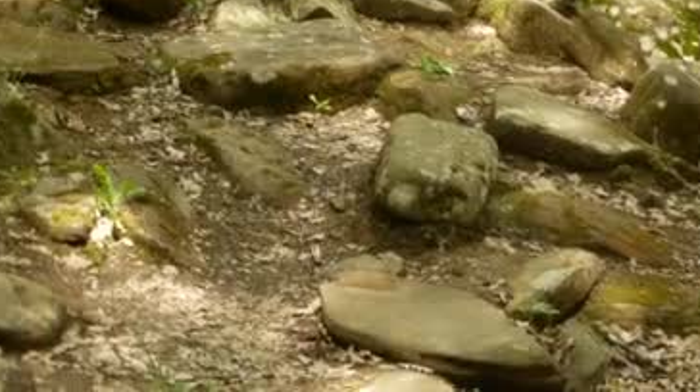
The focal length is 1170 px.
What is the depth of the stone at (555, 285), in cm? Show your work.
Opposite edges: (511, 281), (598, 280)
Real size ≈ 33.2 cm
Size in pixels = √((598 - 511)² + (281 - 280)²) = 87 px
Depth = focal length × real size / size in pixels = 1170 × 33.2 / 87 = 446.5 cm
